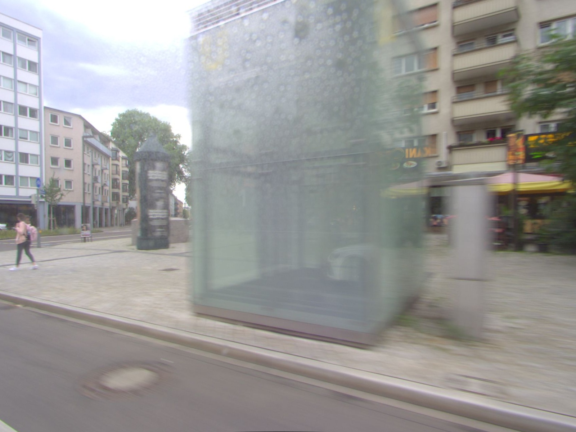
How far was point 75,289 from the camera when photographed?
741 cm

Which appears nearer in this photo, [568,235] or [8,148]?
[568,235]

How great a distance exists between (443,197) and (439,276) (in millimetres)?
16095

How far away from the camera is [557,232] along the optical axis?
12.6 m

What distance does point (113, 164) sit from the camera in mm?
67603

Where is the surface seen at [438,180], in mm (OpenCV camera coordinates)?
(9411, -2151, 22494)

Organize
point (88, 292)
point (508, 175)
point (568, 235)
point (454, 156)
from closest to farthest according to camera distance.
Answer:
point (88, 292) → point (568, 235) → point (508, 175) → point (454, 156)

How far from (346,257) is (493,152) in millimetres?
20550

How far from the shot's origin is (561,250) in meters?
12.8

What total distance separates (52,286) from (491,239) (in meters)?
8.58

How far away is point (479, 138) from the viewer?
22547mm

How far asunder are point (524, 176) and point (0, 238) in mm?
33671

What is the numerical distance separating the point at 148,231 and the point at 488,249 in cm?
1500

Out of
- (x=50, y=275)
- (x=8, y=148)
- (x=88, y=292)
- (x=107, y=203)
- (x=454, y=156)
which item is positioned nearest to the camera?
(x=88, y=292)

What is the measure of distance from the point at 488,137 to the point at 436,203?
21.6ft

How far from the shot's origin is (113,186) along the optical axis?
6769 centimetres

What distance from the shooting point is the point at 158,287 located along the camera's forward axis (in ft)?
25.1

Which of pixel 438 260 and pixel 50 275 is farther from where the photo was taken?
pixel 438 260

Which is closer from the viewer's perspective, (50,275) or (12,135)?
(50,275)

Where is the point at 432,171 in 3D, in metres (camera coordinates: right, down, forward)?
(9.63, -2.81, 23.90)

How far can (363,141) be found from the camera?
3.90 metres

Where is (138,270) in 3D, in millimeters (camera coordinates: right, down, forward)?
(-4487, 1583, 10458)

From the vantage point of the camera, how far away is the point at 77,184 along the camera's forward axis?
161 ft
